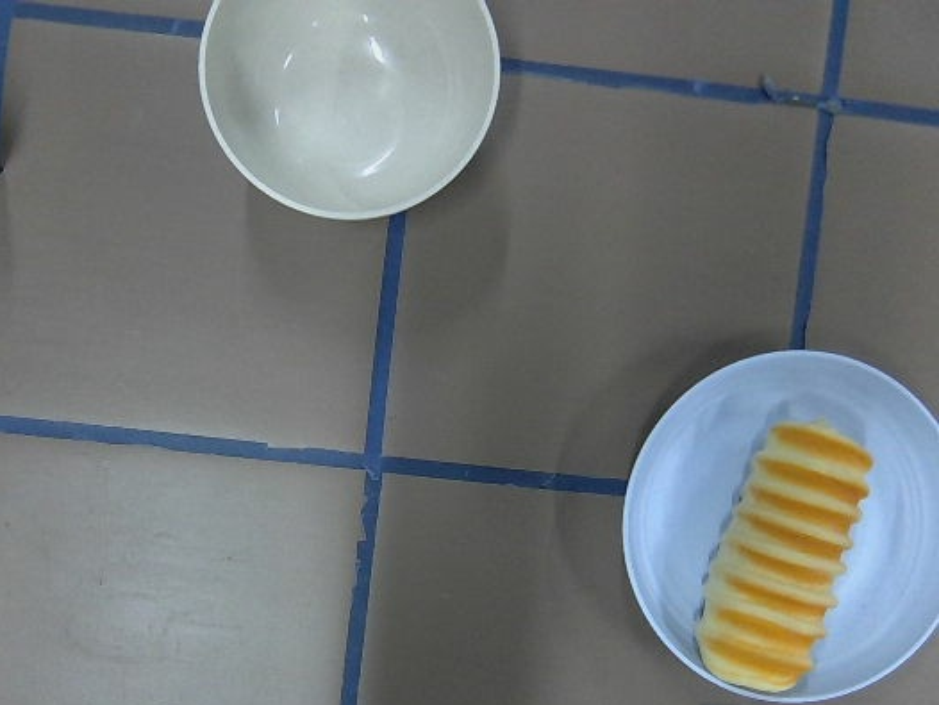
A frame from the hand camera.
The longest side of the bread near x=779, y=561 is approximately 0.151 m.
